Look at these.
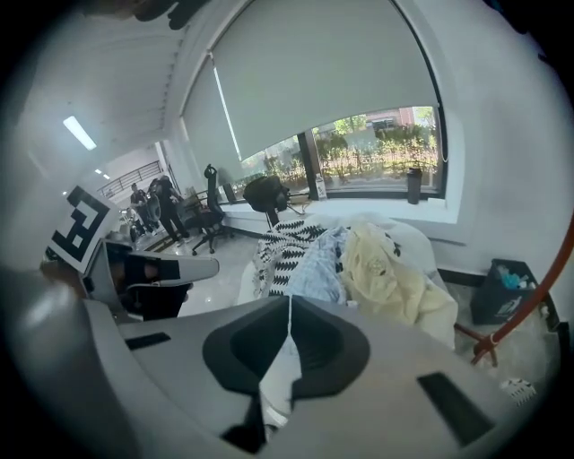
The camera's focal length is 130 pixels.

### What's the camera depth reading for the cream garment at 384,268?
1.0 feet

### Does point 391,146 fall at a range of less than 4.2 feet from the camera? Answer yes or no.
Yes

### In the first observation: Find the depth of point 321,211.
2.9 feet

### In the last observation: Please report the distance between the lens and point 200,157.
6.7 feet

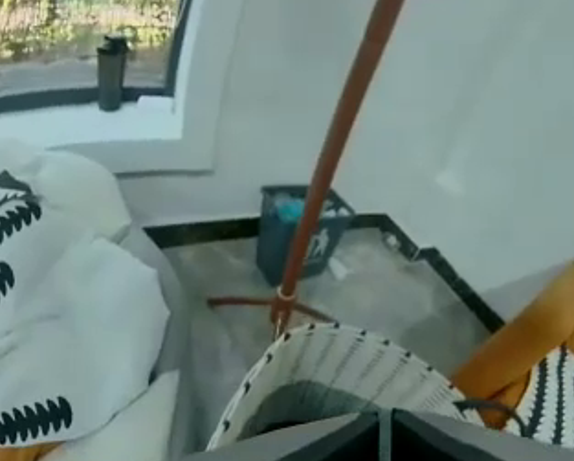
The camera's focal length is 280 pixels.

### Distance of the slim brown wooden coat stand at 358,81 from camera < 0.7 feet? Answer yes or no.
No

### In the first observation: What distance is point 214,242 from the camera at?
6.2 feet

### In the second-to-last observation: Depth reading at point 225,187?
6.8 feet

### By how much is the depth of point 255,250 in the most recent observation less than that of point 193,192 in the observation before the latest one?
4.6 feet

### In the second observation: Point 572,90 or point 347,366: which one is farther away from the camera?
Point 572,90

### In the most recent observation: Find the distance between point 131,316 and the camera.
1.3 feet

